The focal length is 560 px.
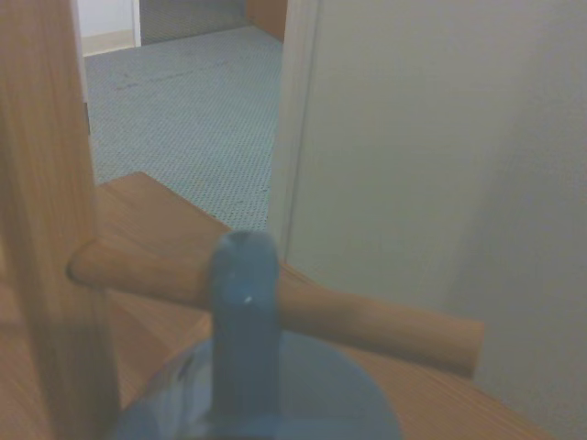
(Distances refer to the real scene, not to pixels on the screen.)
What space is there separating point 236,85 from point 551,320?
2150 millimetres

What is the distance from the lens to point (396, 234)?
26.98 inches

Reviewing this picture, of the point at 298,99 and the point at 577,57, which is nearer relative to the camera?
the point at 577,57

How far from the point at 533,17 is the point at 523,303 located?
28.8 cm

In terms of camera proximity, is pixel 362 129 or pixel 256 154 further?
pixel 256 154

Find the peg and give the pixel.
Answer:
[367,321]

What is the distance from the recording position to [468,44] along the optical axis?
1.783 feet

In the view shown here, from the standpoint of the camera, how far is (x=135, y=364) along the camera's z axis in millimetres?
362

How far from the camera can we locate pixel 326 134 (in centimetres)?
70.3

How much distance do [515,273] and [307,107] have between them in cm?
31.1

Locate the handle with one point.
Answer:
[243, 316]

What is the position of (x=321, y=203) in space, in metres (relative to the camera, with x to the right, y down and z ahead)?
(0.040, -0.025, 0.754)

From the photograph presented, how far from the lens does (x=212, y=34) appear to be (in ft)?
10.11

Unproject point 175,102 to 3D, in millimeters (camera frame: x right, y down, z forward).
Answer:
(-484, -504, 2357)

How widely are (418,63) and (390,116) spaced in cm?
6.8

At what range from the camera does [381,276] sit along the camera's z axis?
0.73 m

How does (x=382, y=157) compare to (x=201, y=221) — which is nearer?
(x=201, y=221)

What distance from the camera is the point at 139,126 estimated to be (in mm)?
2165

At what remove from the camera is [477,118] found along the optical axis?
56.4cm
